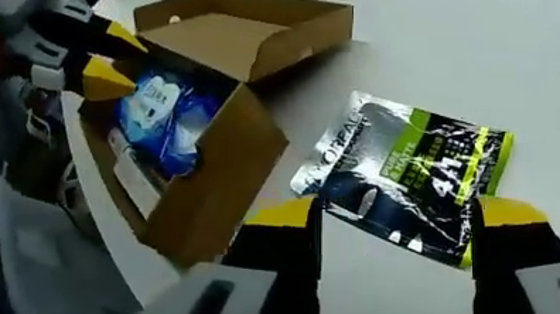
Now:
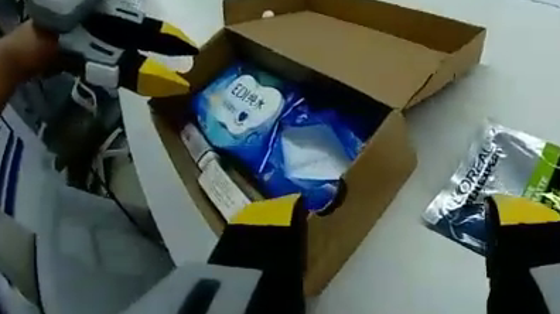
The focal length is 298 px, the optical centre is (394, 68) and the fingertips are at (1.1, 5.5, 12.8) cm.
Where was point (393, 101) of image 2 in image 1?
[240, 75]
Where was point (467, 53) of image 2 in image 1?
[327, 29]
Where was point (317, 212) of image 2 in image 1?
[179, 176]
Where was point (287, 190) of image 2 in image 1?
[174, 167]
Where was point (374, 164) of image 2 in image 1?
[228, 134]
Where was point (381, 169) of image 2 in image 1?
[239, 141]
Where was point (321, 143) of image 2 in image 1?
[199, 123]
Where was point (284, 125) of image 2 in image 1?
[178, 113]
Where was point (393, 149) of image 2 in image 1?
[249, 122]
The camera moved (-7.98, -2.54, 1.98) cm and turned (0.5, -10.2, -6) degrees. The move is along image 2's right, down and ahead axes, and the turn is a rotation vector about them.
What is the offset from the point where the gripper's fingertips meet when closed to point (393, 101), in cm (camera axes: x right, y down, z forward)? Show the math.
Match in image 1: (240, 75)
Lens distortion: too large to triangulate
Depth by eye ≈ 21.4 cm
Right of the camera = (x - centre x) · depth / focal length = (393 - 394) · 21.4 / 298 = -0.1 cm
Down from the camera = (y - centre y) · depth / focal length = (101 - 68) · 21.4 / 298 = 2.4 cm
From the fingertips = (right, down, depth) - fingertips = (-0.1, 2.4, 21.4) - (1.1, 5.5, 12.8) = (-1.2, -3.1, 8.6) cm
Is that point where the fingertips would close? no
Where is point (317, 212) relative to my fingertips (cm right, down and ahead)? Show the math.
Match in image 1: (179, 176)
Lens distortion: too large to triangulate
Depth by eye ≈ 16.2 cm
Right of the camera ≈ -4.7 cm
Down from the camera ≈ 8.8 cm
From the fingertips = (right, down, depth) - fingertips = (-4.7, 8.8, 16.2) - (1.1, 5.5, 12.8) = (-5.8, 3.3, 3.4) cm
Is that point where the fingertips would close? no
